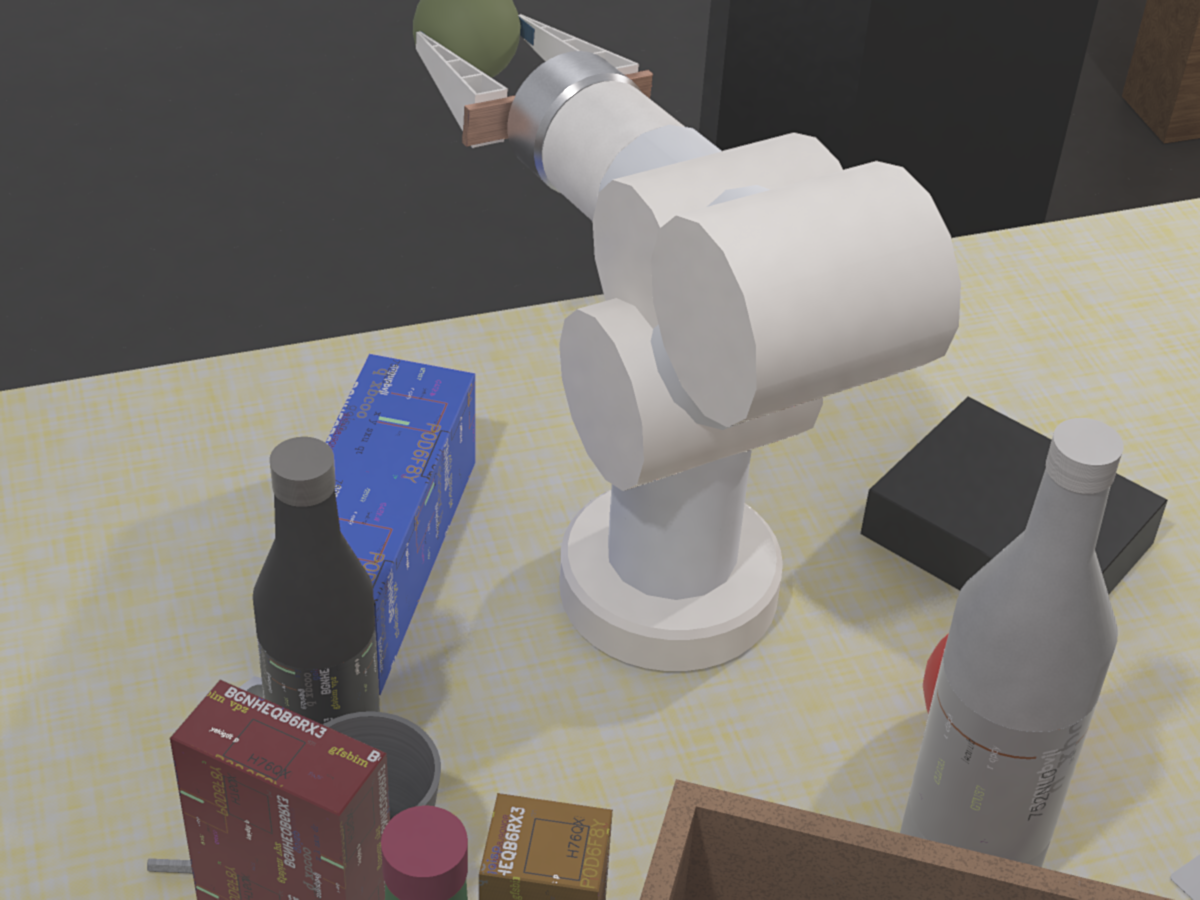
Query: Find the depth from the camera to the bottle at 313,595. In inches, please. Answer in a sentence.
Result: The estimated depth of the bottle at 313,595 from the camera is 37.5in.
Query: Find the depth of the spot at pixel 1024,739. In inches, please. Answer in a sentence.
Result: The estimated depth of the spot at pixel 1024,739 from the camera is 36.5in.
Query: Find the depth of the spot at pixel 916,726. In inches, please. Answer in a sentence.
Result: The estimated depth of the spot at pixel 916,726 from the camera is 43.9in.
